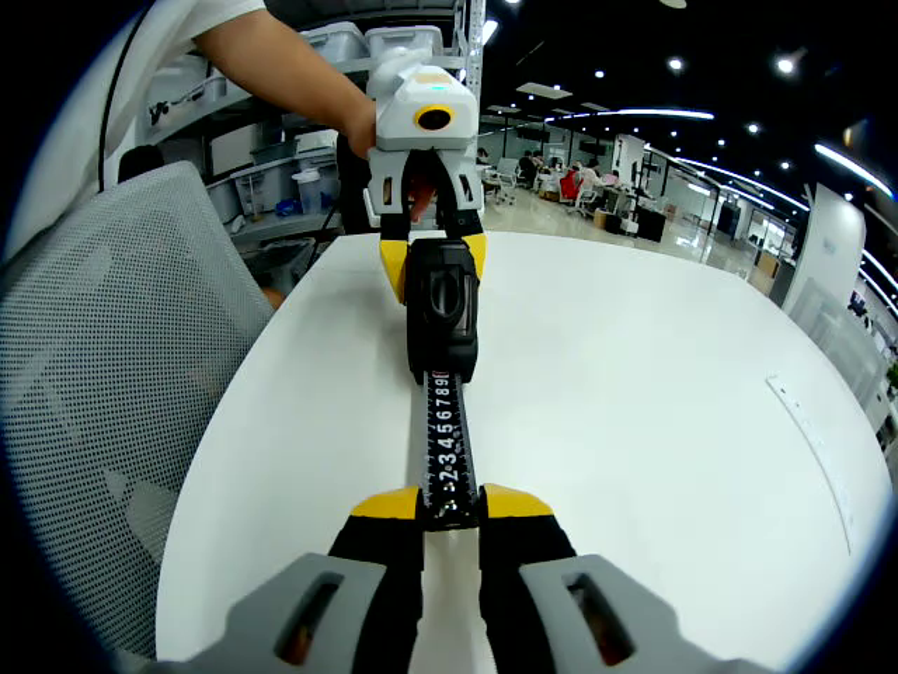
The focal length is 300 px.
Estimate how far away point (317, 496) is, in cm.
13.0
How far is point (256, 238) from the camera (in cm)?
88.6
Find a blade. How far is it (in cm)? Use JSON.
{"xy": [451, 485], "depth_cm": 11.6}
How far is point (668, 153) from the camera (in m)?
3.821
